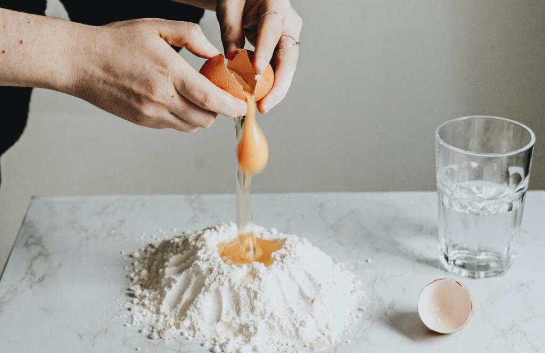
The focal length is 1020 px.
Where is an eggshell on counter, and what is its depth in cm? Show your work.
Pixel: (445, 305)
Edge pixels: (418, 303), (473, 308)
Apparent span = √((473 − 418)² + (308 − 303)²) = 55 px
True span ≈ 4.3 cm
Distance from the camera = focal length × true span / apparent span = 1020 × 4.3 / 55 = 79.7 cm
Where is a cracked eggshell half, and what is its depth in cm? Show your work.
Pixel: (238, 74)
Edge pixels: (204, 64), (272, 85)
Apparent span = √((272 − 204)² + (85 − 64)²) = 71 px
True span ≈ 5.5 cm
Distance from the camera = focal length × true span / apparent span = 1020 × 5.5 / 71 = 79.0 cm
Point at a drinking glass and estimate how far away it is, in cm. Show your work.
Pixel: (481, 192)
Edge pixels: (475, 277), (486, 116)
Apparent span = √((486 − 475)² + (277 − 116)²) = 161 px
True span ≈ 13.3 cm
Distance from the camera = focal length × true span / apparent span = 1020 × 13.3 / 161 = 84.3 cm
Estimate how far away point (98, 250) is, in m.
0.882
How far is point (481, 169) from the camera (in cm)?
84.7
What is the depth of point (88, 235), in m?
0.905
